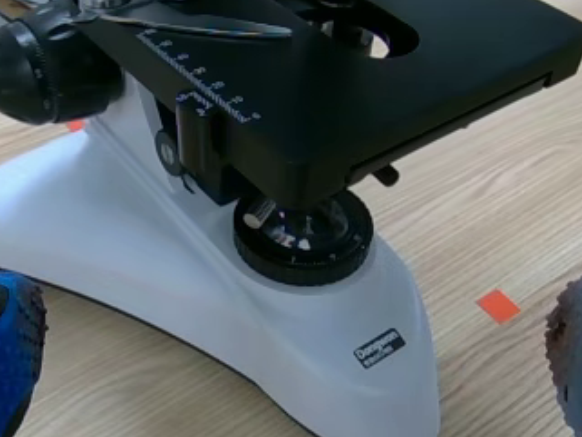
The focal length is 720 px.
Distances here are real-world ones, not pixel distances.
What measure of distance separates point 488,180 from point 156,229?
25.2 cm

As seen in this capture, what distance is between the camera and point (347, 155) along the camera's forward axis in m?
0.228

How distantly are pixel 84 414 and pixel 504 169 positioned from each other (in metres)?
0.332

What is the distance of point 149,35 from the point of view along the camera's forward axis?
0.266m

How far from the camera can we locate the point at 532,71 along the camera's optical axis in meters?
0.270

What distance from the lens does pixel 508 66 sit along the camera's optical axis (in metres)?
0.265

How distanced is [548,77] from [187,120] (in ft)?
0.447

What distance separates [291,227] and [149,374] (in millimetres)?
114

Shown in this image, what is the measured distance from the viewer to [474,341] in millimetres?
397

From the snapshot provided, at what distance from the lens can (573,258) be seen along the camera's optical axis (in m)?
0.454

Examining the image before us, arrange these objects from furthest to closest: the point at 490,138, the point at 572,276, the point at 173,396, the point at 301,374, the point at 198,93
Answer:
the point at 490,138 → the point at 572,276 → the point at 173,396 → the point at 301,374 → the point at 198,93

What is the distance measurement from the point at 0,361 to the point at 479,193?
429mm

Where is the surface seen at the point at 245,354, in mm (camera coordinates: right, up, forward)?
(-22, -64, 332)

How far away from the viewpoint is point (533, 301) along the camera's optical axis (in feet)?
1.388

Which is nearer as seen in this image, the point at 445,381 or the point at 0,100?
the point at 0,100

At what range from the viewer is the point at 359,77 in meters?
0.252

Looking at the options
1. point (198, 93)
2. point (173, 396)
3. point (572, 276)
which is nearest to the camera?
point (198, 93)

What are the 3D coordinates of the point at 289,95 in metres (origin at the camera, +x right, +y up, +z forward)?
(-0.001, 0.040, 0.242)

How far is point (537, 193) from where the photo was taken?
499 millimetres

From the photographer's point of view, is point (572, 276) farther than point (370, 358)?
Yes

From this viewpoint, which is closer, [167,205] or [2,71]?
[2,71]

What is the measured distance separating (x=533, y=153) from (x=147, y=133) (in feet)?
1.005

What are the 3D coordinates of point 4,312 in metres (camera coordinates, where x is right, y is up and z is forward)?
(-0.043, -0.014, 0.103)
